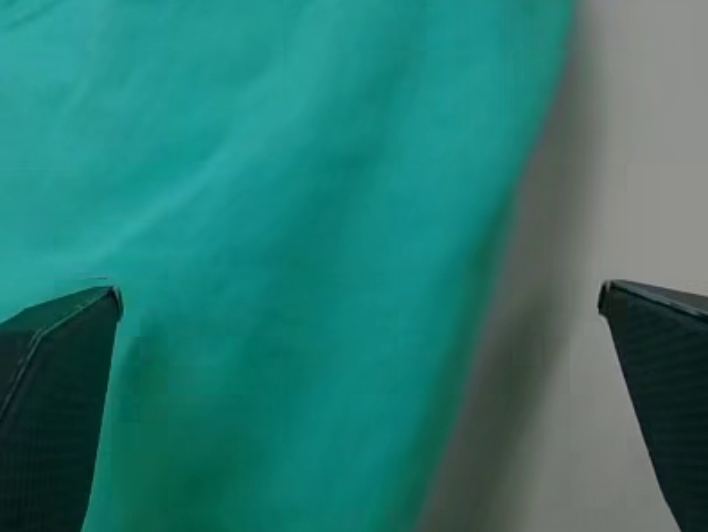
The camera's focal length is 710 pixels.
Can you measure the cloth @ (x=248, y=92) to point (x=656, y=457)?
8.2 centimeters
Guess how far point (x=468, y=251) is from the lens.
10.2 centimeters
What's the z-distance of the cloth @ (x=248, y=92) from the camera?
11.9 centimeters
Need depth of point (x=18, y=394) from the camera.
6.4 centimeters
